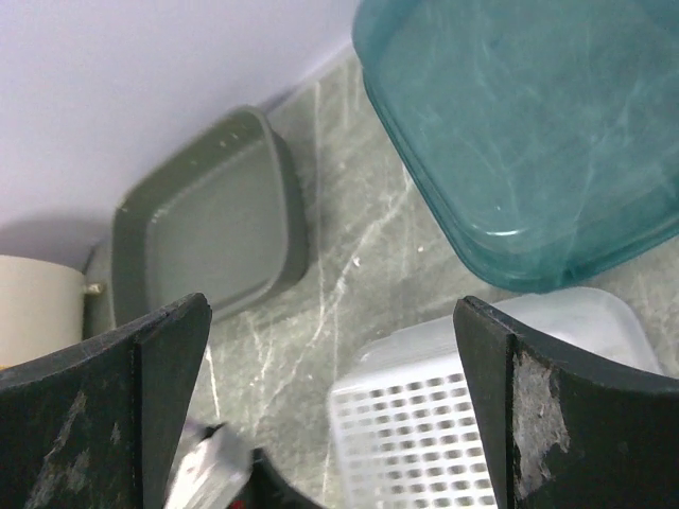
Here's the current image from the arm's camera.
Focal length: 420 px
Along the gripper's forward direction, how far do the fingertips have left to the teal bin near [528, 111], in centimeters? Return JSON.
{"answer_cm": 26.7}
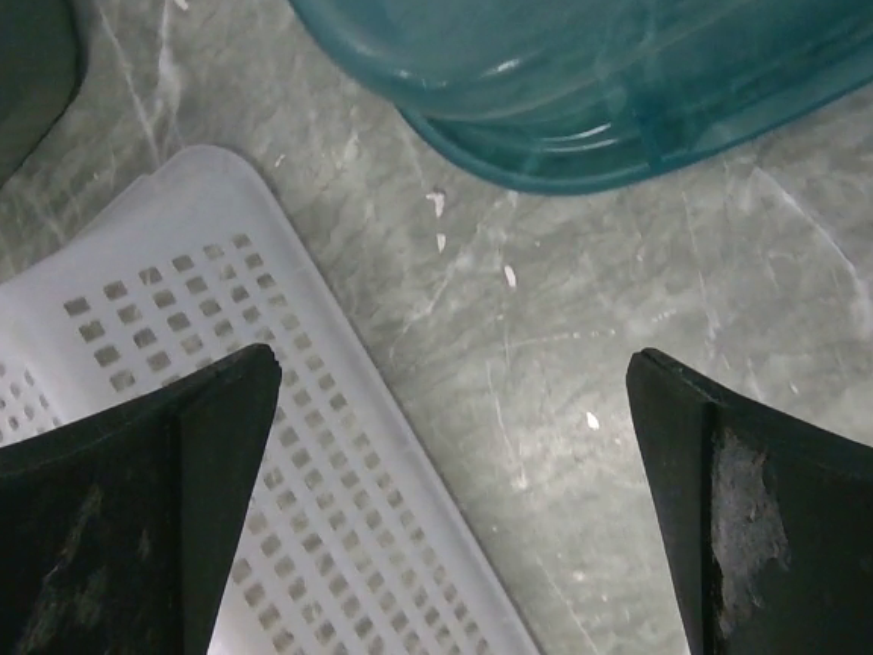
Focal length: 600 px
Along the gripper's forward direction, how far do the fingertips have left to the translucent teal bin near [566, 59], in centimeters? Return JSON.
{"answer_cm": 10.4}
